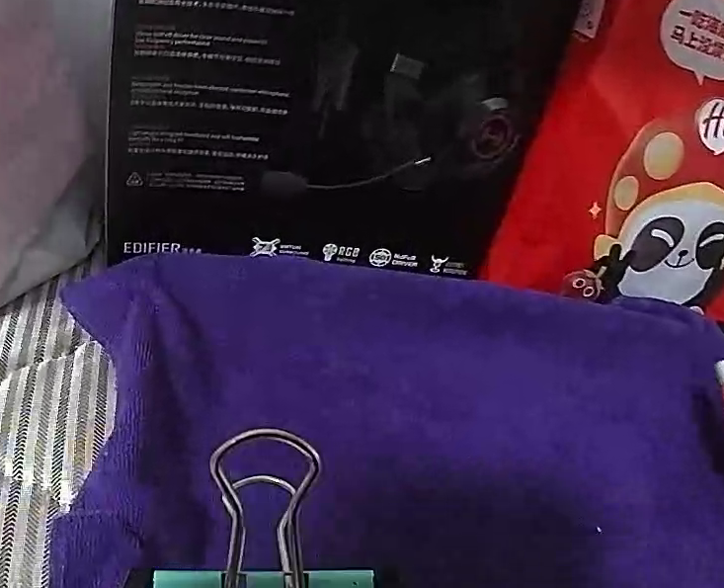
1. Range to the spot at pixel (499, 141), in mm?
The depth is 302 millimeters.
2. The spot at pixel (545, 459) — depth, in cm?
Roughly 26.3 centimeters from the viewpoint.
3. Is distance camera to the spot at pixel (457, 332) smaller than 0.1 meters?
no
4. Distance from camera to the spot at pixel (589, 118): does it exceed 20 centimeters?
yes
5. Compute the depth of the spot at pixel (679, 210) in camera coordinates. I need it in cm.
It's roughly 32.7 centimeters from the lens.
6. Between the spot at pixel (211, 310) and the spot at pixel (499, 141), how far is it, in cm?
Estimated: 16.8 centimeters.
